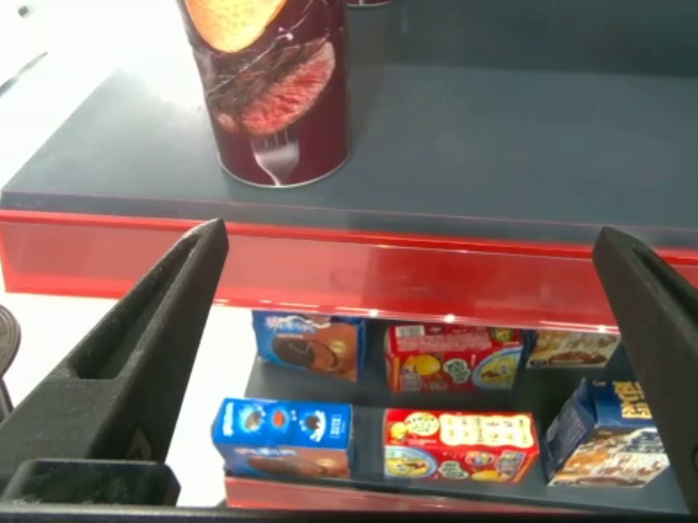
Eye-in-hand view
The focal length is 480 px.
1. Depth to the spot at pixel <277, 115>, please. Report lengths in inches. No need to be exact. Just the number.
8
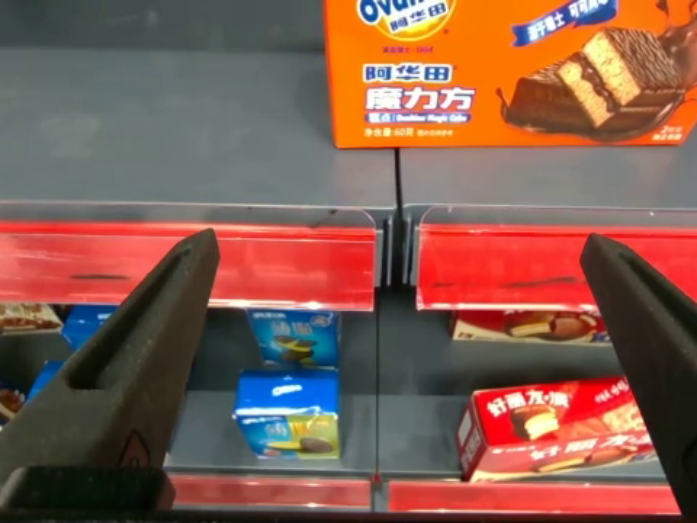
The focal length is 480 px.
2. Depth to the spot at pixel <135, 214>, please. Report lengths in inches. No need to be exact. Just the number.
9
